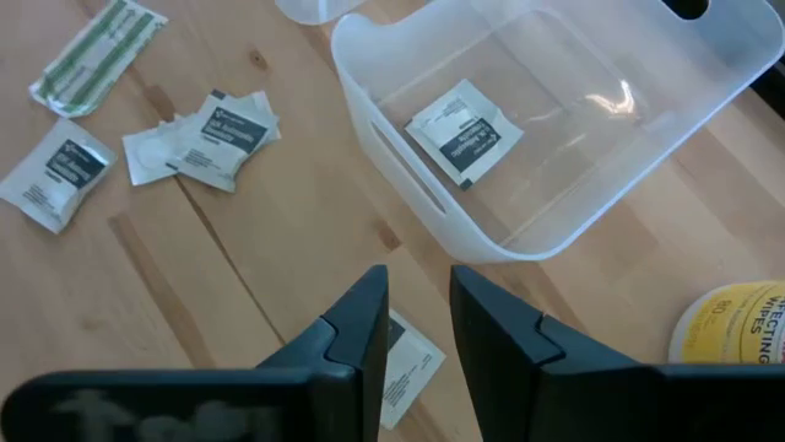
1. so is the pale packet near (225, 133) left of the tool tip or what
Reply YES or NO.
YES
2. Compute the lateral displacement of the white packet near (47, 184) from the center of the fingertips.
left: 21.0 cm
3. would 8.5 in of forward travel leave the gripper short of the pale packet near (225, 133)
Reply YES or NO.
NO
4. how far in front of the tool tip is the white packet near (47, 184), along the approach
12.6 cm
